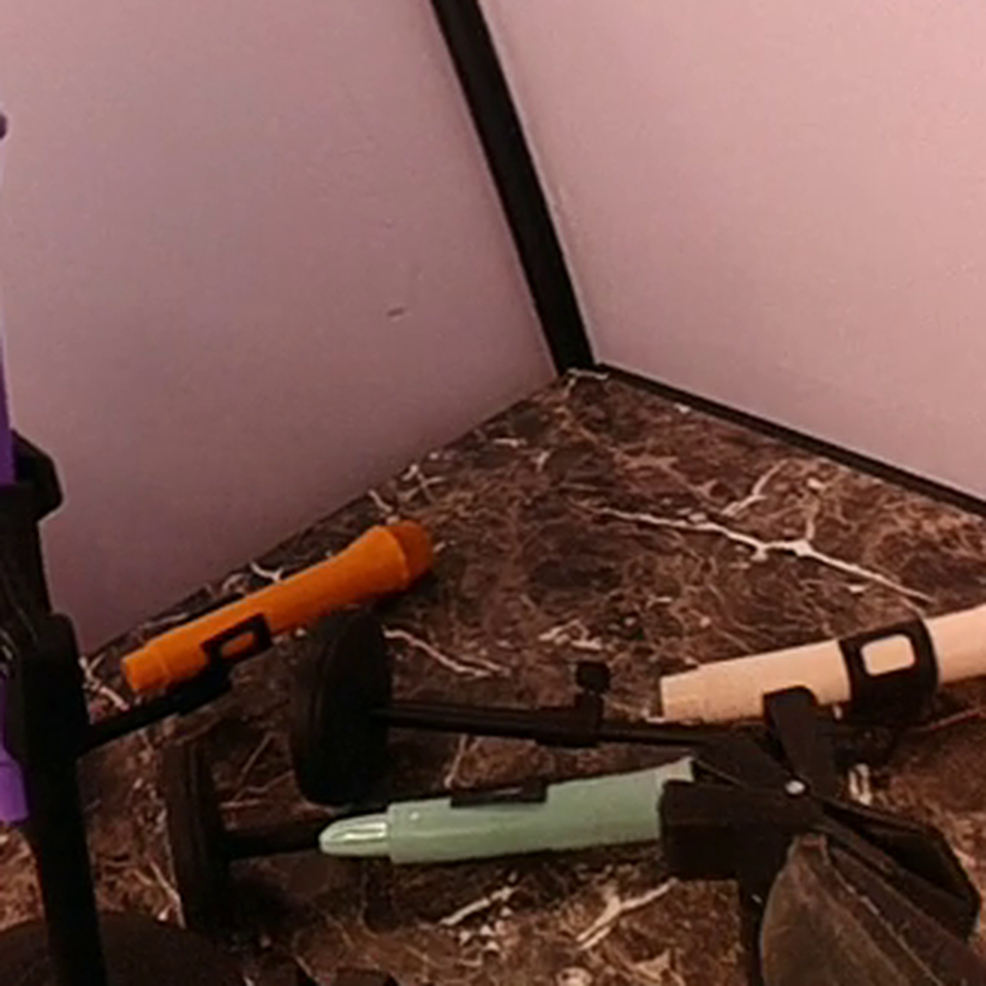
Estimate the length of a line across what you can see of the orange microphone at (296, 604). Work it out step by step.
Physical span ≈ 23.1 cm
Edge pixels: (129, 688), (428, 538)
Apparent span = √((428 - 129)² + (688 - 538)²) = 335 px
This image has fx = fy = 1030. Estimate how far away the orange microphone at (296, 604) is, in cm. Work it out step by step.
Distance = focal length · physical span / apparent span = 1030 · 23.1 / 335 = 71.0 cm
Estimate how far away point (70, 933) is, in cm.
27.4
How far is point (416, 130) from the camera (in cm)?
88.1
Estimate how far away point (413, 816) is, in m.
0.467
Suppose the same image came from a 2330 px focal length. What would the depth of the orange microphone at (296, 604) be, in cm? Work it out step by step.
Distance = focal length · physical span / apparent span = 2330 · 23.1 / 335 = 160.7 cm
